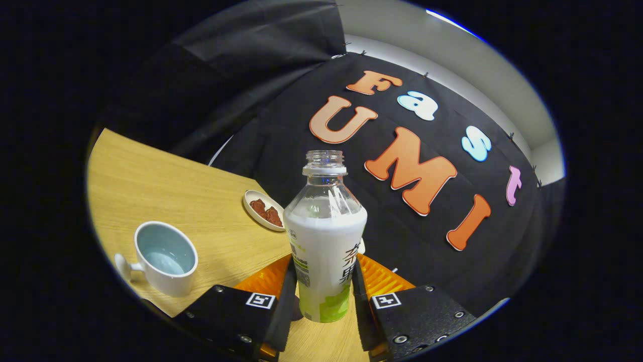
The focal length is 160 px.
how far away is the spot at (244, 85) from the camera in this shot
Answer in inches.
25.4 in.

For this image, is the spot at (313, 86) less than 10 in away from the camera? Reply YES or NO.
NO.

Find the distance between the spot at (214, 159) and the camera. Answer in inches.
31.7 in.

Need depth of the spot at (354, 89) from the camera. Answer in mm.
746 mm.

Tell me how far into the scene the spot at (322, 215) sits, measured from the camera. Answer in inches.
3.5 in.

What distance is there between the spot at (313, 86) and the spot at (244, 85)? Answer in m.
0.401 m.

